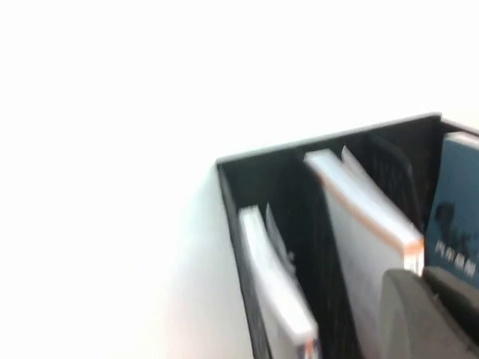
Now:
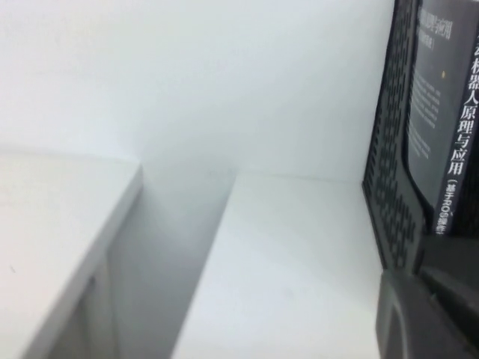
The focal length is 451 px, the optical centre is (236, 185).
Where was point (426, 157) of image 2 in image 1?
out of view
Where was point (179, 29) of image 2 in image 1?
[11, 278]
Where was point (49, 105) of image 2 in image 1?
out of view
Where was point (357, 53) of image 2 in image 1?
[207, 244]
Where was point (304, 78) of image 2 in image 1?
[164, 280]
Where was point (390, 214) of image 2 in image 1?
out of view
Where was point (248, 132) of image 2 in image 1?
[123, 345]
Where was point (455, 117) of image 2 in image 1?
out of view
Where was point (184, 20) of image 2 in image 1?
[14, 268]
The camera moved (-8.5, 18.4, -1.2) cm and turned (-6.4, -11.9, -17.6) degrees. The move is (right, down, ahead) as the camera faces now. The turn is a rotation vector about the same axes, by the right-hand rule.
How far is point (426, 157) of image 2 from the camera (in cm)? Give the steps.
Match in image 1: out of view, so can't triangulate
Estimated depth ≈ 38.4 cm
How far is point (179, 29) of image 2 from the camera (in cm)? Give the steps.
Match in image 1: (11, 278)
Lens distortion: small
Without the rotation = (11, 278) rotated by (6.4, 11.9, 17.6) degrees = (110, 170)
Shift in y = 170 - 29 = 141 px
Pixels from centre = 170 - 185 = -15 px
Depth = (focal length · move down - pixels from centre · move ahead) / shift = (451 · 18.4 - (-15) · (-1.2)) / 141 = (8298.4 - 18) / 141 = 8280.4 / 141 = 58.7 cm
